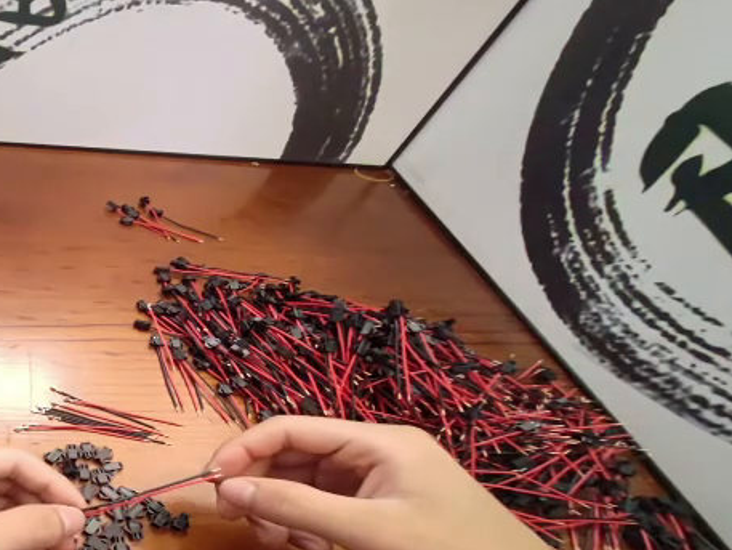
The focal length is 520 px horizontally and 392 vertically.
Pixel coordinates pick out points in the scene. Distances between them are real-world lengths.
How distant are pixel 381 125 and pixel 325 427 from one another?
1.821ft

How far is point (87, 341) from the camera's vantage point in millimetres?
327

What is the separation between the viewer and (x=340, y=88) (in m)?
0.638

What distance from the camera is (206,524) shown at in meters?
0.254

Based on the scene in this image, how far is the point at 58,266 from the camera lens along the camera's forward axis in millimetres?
382

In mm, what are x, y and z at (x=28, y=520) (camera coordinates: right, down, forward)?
(-94, 106, 138)

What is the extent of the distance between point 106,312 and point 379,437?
0.225 m

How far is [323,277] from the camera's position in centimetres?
49.6

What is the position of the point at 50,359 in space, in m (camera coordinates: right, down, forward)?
(-0.172, 0.059, 0.298)

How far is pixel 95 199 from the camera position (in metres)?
0.482

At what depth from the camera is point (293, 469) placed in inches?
9.42

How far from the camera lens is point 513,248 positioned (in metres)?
0.585

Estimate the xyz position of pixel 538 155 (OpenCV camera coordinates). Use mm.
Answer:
(108, -113, 586)

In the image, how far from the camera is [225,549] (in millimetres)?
249
